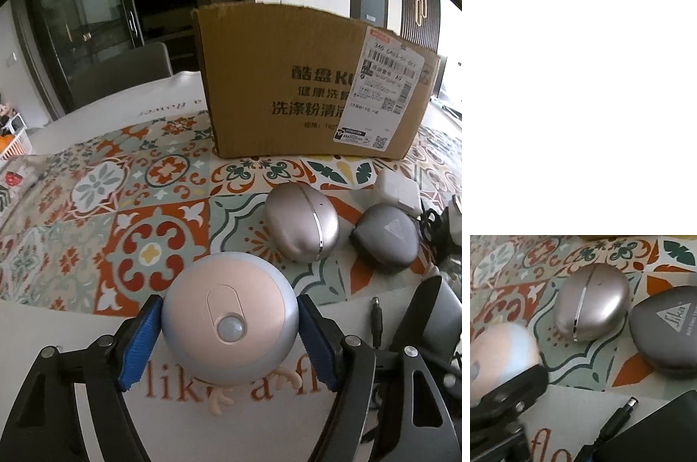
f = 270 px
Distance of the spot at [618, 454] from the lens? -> The depth is 9.9 centimetres.
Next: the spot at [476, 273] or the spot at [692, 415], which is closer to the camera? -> Should be the spot at [692, 415].
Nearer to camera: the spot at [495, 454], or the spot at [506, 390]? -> The closer one is the spot at [495, 454].
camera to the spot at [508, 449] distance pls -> Maybe 9.9 centimetres.
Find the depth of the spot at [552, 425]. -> 16.8 centimetres.
